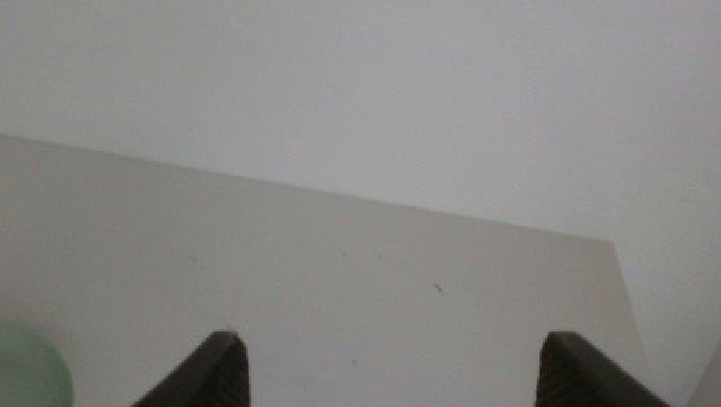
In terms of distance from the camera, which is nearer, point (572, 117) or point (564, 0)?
point (564, 0)

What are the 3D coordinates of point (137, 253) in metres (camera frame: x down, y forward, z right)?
(0.042, 0.594, -0.187)

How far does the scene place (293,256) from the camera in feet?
2.030

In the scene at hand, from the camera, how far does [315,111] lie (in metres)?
0.666

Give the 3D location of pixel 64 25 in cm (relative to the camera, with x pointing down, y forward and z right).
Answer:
(-16.5, 65.7, -27.6)

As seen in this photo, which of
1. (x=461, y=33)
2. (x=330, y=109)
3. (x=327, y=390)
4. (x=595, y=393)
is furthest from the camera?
(x=330, y=109)

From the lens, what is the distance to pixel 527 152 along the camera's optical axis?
659mm

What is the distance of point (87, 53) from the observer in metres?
0.668

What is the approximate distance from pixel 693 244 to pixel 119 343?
530mm

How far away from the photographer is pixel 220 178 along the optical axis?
70.2 centimetres

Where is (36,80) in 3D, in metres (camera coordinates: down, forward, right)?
(-0.121, 0.692, -0.317)

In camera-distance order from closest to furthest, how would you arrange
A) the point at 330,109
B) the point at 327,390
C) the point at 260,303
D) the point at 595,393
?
1. the point at 595,393
2. the point at 327,390
3. the point at 260,303
4. the point at 330,109

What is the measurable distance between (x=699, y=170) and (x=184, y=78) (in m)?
0.487

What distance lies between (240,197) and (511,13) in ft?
0.991

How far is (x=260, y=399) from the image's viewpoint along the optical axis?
0.489 metres

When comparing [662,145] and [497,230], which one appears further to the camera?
[497,230]

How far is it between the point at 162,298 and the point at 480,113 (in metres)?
0.321

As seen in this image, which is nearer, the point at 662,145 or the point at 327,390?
the point at 327,390

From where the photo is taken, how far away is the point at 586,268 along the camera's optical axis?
0.662 meters

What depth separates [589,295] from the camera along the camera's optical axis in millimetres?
634

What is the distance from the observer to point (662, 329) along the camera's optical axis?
0.747 metres

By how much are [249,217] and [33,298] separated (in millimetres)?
196

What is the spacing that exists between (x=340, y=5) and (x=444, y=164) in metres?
0.179
